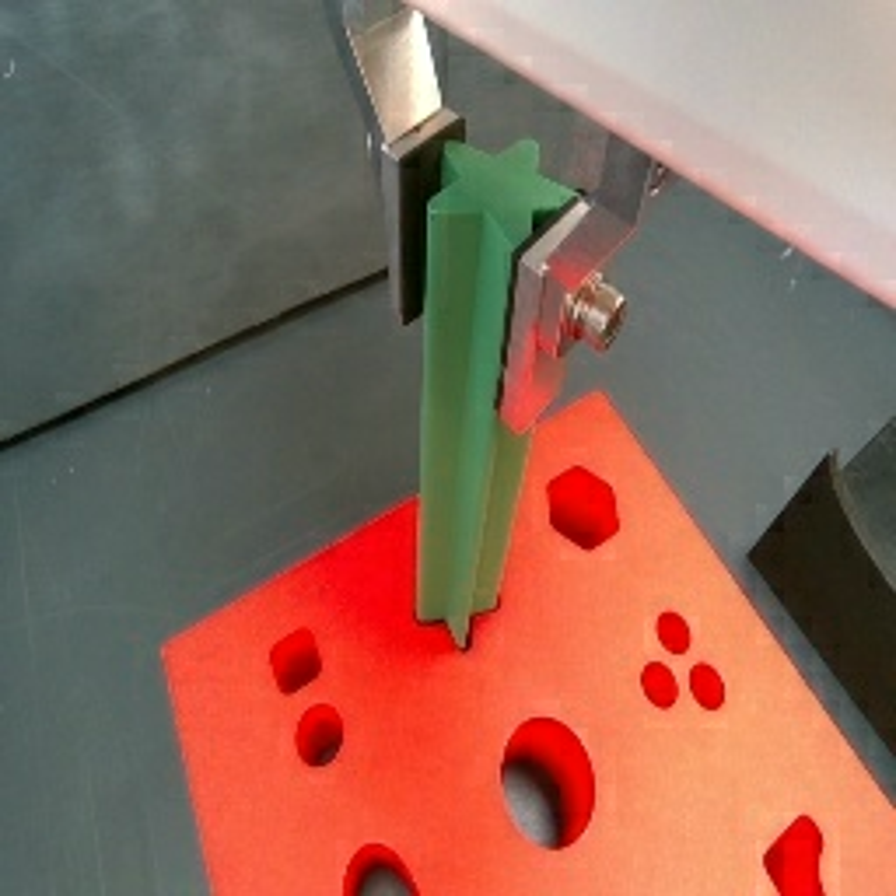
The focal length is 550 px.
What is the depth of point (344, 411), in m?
0.345
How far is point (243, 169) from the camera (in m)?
0.351
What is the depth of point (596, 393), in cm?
29.3
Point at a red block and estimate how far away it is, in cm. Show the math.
Pixel: (330, 736)
Edges: (169, 645), (775, 645)
Size in the image = 775 - 169 = 606 px
Real size ≈ 25.4 cm
Distance from the camera = focal length × real size / size in the image = 550 × 25.4 / 606 = 23.1 cm
